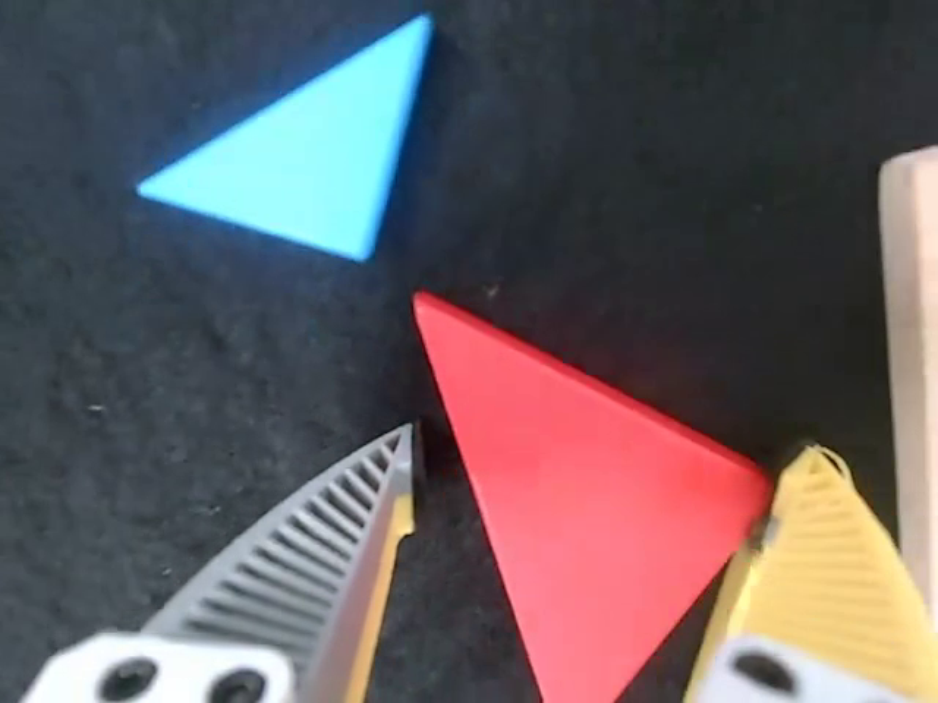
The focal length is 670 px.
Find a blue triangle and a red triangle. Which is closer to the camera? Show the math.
Blue triangle: pixel (301, 175), depth ≈ 8.9 cm
Red triangle: pixel (617, 511), depth ≈ 10.9 cm
Comparison: 8.9 < 10.9
Closer to the camera: blue triangle
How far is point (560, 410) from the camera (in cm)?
10.4
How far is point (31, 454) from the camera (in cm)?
11.5
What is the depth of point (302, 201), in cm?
9.0
